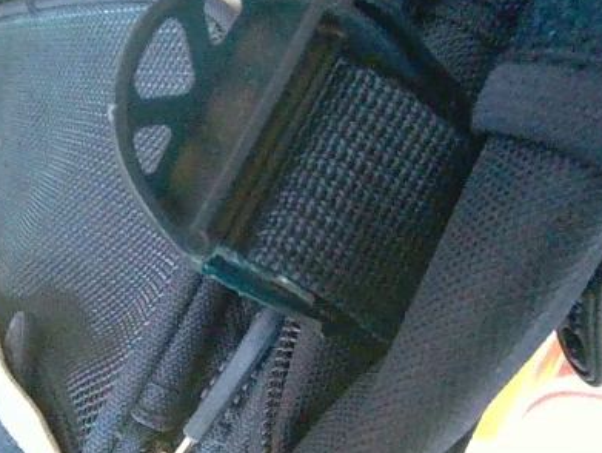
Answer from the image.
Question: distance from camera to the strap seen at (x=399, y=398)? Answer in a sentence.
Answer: The picture puts the strap seen at (x=399, y=398) at a depth of 0.068 m.

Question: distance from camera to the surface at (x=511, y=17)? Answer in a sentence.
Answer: The picture puts the surface at (x=511, y=17) at a depth of 0.084 m.

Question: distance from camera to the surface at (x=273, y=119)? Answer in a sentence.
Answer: The picture puts the surface at (x=273, y=119) at a depth of 0.079 m.

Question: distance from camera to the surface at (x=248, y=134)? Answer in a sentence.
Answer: The picture puts the surface at (x=248, y=134) at a depth of 0.079 m.

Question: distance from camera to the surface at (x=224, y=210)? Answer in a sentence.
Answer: The picture puts the surface at (x=224, y=210) at a depth of 0.079 m.

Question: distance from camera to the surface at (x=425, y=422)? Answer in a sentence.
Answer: The picture puts the surface at (x=425, y=422) at a depth of 0.067 m.

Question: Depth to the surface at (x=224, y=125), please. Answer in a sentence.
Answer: Measured from the camera, the surface at (x=224, y=125) is 0.083 m away.

